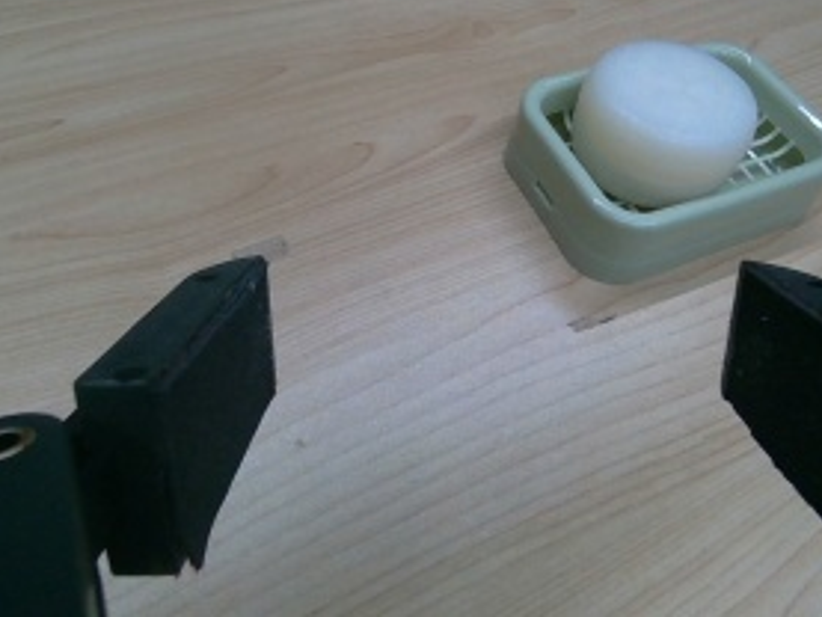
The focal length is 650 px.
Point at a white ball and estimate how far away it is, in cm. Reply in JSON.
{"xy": [666, 117], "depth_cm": 23.0}
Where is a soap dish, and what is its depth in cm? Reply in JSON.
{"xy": [621, 241], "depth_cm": 23.1}
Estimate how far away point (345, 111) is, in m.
0.291
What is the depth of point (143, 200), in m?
0.251
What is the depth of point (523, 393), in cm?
21.9
